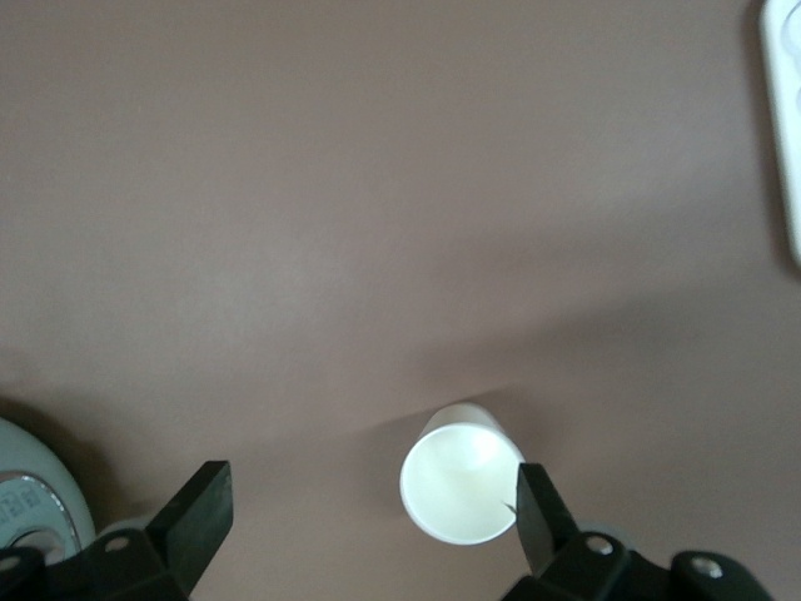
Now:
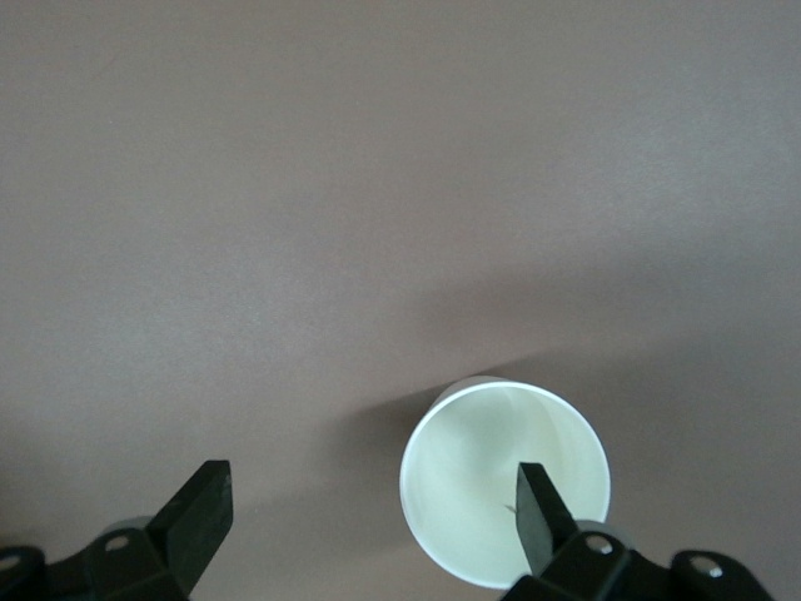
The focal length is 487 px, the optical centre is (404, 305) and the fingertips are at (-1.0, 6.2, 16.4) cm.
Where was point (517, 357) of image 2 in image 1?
[490, 389]
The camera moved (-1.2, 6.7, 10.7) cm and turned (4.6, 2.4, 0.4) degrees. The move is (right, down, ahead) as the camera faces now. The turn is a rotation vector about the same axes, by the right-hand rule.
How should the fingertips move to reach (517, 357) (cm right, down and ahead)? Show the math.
Same point in image 1: (490, 389)
Lens distortion: small
With the camera's turn undone = (490, 389) rotated by (-4.6, -2.4, -0.4) degrees = (471, 429)
Disparity in y = 429 − 357 = 72 px
Pixels from centre = 429 − 305 = 124 px
Depth = (focal length × move down − pixels from centre × move ahead) / disparity = (487 × 6.7 − 124 × 10.7) / 72 = (3262.9 − 1326.8) / 72 = 1936.1 / 72 = 26.9 cm
Right of the camera = (x − centre x) × depth / focal length = (517 − 404) × 26.9 / 487 = 6.2 cm
Down from the camera = (y − centre y) × depth / focal length = (357 − 305) × 26.9 / 487 = 2.9 cm
Offset = (right, down, depth) − fingertips = (6.2, 2.9, 26.9) − (-1.0, 6.2, 16.4) = (7.2, -3.3, 10.5) cm
Between the fingers? no
